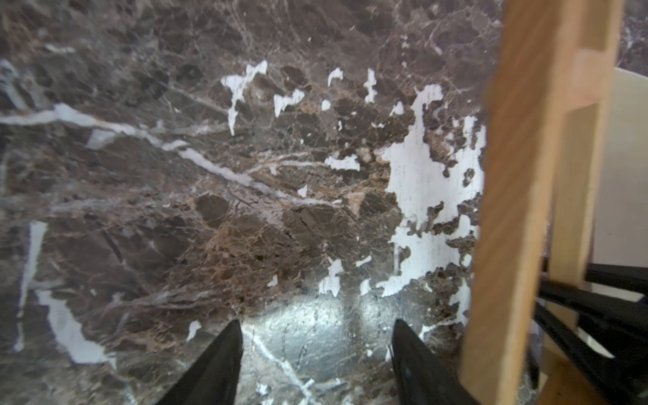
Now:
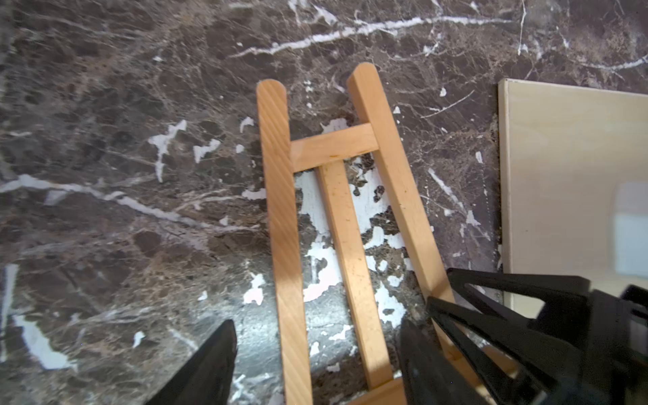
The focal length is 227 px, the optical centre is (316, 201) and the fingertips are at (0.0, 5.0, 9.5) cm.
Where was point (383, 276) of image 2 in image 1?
[466, 273]
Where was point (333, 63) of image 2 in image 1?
[432, 19]
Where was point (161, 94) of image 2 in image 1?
[240, 25]
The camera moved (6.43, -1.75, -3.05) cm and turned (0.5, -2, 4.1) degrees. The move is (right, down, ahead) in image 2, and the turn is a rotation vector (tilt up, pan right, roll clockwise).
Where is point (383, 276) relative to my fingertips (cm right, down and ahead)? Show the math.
Match in image 1: (466, 273)
Lens distortion: small
With the camera's turn undone = (466, 273) rotated by (-0.5, 2, -4.1) degrees = (483, 265)
Parallax in x = 483 - 383 = 100 px
Pixels from centre = 483 - 316 = 167 px
Depth = (focal length * move right - pixels from centre * move ahead) / parallax = (227 * 6.43 - 167 * (-3.05)) / 100 = (1459.61 - (-509.35)) / 100 = 1968.96 / 100 = 19.7 cm
Right of the camera ~ 5.8 cm
Down from the camera ~ 6.1 cm
From the fingertips = (right, down, depth) - fingertips = (5.8, 6.1, 19.7) - (0.0, 5.0, 9.5) = (5.8, 1.1, 10.2) cm
Would the fingertips close on that exact spot? no
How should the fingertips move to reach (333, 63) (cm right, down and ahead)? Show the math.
Match in image 1: (432, 19)
Lens distortion: small
With the camera's turn undone = (432, 19) rotated by (-0.5, 2, -4.1) degrees = (428, 11)
Parallax in x = 428 - 333 = 95 px
Pixels from centre = 428 - 316 = 112 px
Depth = (focal length * move right - pixels from centre * move ahead) / parallax = (227 * 6.43 - 112 * (-3.05)) / 95 = (1459.61 - (-341.6)) / 95 = 1801.21 / 95 = 19.0 cm
Right of the camera ~ 1.5 cm
Down from the camera ~ -10.9 cm
From the fingertips = (right, down, depth) - fingertips = (1.5, -10.9, 19.0) - (0.0, 5.0, 9.5) = (1.5, -15.9, 9.5) cm
Would the fingertips close on that exact spot? no
